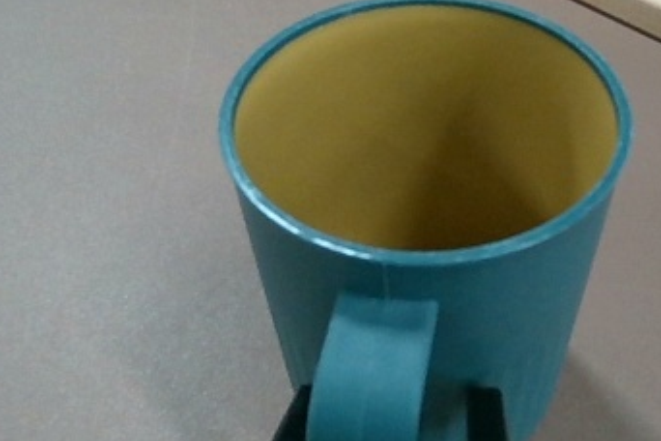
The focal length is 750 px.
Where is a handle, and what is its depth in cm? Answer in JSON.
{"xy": [366, 409], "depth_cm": 12.1}
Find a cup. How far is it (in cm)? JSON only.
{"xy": [426, 147], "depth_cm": 20.1}
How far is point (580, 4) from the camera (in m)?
0.367
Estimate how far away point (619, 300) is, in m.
0.237
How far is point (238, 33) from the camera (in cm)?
34.2
